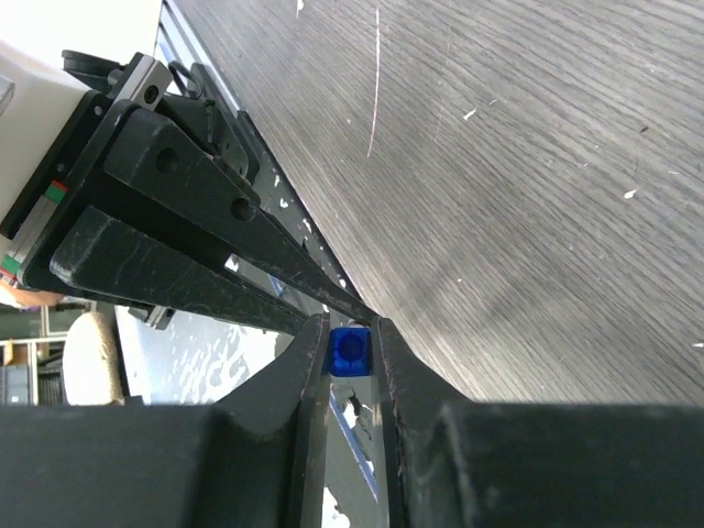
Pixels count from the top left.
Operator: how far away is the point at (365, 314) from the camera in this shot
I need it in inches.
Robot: 7.8 in.
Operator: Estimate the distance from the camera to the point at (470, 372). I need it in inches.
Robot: 8.0 in.
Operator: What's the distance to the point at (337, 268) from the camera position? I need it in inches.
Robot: 11.4 in.
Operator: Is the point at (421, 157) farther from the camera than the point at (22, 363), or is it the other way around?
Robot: The point at (22, 363).
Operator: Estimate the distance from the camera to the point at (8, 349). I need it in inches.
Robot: 144.3 in.
